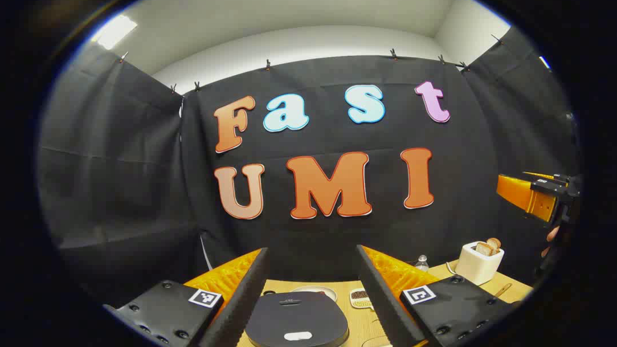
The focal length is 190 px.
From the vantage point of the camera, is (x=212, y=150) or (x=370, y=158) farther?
(x=212, y=150)

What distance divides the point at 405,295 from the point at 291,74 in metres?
1.114

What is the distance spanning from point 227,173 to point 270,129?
0.357m

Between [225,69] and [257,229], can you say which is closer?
[257,229]

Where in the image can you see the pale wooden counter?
[360, 329]

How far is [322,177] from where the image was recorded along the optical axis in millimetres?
786

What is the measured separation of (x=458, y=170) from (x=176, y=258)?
1.514 metres

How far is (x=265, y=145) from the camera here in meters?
0.876

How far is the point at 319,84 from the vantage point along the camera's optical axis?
0.857 meters

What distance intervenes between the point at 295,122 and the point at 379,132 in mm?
402

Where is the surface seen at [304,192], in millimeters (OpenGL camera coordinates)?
(-18, -97, -799)

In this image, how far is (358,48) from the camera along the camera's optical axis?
46.47 inches

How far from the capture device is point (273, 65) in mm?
1024

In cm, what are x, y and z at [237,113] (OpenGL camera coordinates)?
(-40.3, 38.7, -93.4)

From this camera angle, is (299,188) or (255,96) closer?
(299,188)

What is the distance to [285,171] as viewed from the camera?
0.835 metres

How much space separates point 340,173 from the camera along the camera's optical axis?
2.525ft

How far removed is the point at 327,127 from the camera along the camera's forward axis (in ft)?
2.673
